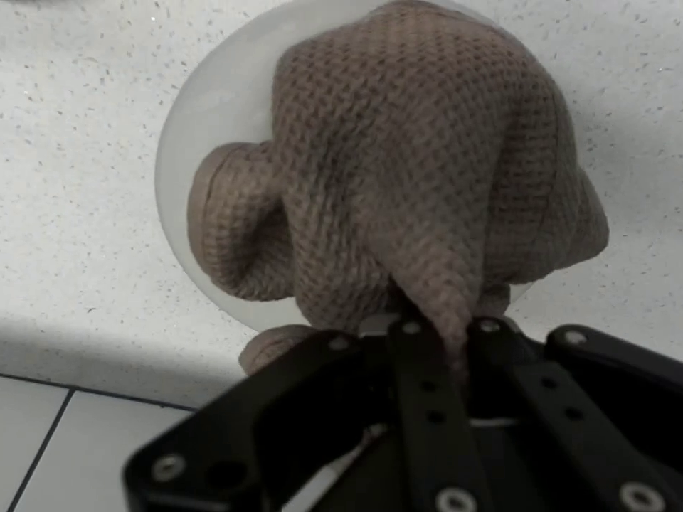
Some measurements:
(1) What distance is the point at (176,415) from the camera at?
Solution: about 48.2 cm
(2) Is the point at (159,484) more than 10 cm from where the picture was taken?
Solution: no
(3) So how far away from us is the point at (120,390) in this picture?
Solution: about 47.4 cm
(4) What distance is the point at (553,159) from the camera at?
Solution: about 14.3 cm
